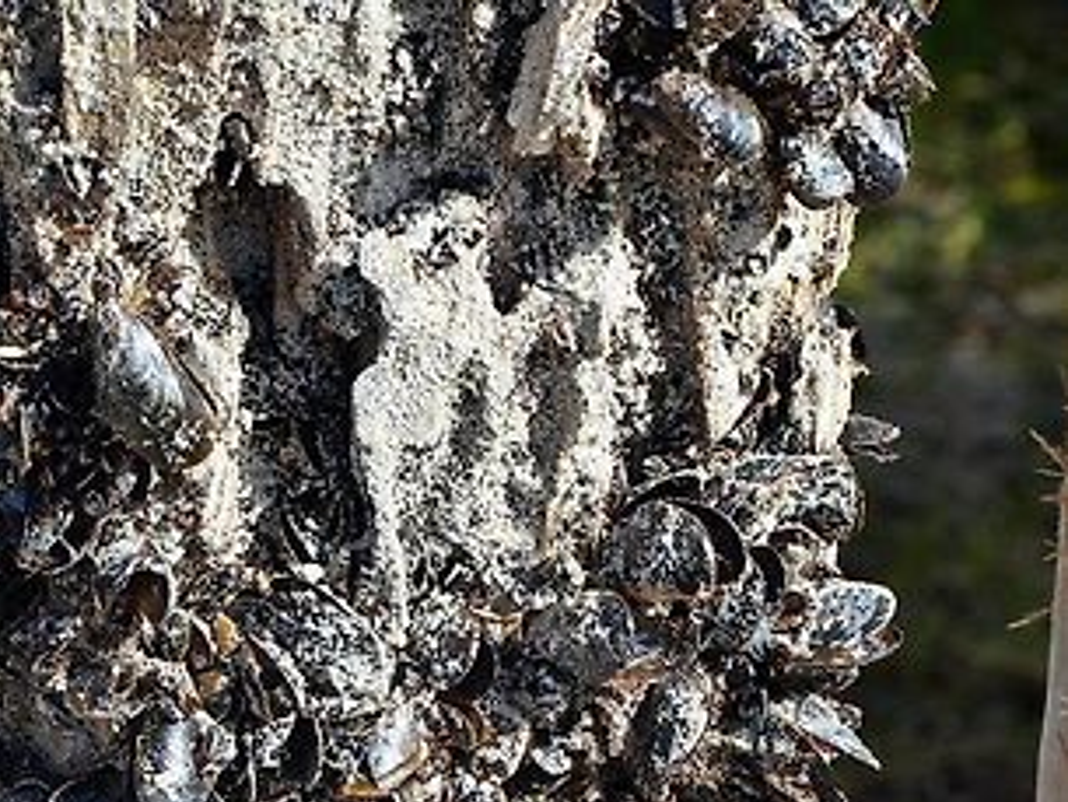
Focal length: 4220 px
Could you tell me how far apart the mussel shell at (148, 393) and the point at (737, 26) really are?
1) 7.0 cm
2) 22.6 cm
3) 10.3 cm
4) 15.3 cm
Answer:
4)
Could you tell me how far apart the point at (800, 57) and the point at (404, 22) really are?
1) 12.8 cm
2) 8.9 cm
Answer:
2)
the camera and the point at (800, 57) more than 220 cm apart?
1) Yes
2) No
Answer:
2)
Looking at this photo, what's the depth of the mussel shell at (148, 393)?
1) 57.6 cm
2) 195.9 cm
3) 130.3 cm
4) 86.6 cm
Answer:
4)
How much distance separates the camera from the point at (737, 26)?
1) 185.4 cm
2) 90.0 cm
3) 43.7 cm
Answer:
2)
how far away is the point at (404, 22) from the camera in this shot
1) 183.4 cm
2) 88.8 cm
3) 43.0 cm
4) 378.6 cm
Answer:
2)
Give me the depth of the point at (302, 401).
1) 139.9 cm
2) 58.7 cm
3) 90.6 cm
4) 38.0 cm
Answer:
3)
